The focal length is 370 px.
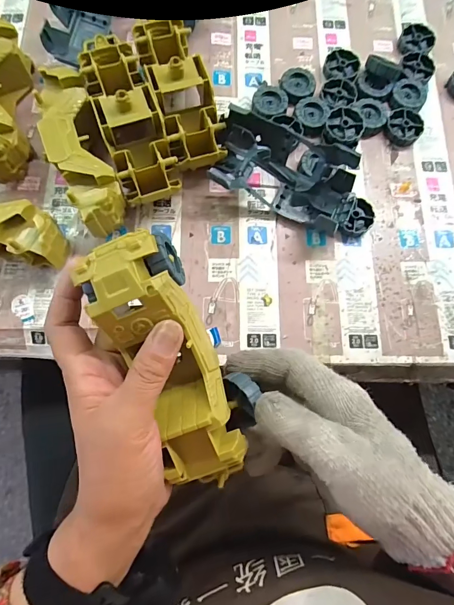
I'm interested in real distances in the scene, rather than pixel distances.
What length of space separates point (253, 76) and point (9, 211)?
0.298 metres

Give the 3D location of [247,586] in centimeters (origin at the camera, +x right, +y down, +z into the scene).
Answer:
(1.5, 20.0, 25.9)

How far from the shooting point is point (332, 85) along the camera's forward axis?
1.332 feet

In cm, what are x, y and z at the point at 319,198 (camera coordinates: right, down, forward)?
(9.2, -10.4, 36.7)

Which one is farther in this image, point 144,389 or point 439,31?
point 439,31

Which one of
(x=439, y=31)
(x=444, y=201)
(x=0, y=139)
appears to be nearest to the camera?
(x=0, y=139)

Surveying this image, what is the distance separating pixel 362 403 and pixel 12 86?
1.480ft

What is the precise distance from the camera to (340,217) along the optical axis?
35.6 cm

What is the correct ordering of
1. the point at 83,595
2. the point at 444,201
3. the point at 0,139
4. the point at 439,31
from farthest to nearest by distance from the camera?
the point at 439,31, the point at 444,201, the point at 0,139, the point at 83,595

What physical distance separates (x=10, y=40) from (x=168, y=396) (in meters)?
0.387

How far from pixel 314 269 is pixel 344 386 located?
0.144m

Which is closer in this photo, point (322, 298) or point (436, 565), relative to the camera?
point (436, 565)

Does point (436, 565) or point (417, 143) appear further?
point (417, 143)

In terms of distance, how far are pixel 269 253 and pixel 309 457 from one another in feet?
0.656

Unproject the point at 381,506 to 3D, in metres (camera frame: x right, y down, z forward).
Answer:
(0.090, 0.119, 0.214)

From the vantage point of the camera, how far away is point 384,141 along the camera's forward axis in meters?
0.401

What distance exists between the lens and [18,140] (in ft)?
1.160

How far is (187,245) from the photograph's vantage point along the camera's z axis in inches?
14.29

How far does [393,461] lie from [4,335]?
34.1 centimetres

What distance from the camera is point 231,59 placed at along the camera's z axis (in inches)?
16.61

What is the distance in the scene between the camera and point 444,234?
1.234 ft

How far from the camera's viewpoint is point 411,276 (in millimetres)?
363

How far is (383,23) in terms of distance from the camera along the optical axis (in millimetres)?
441
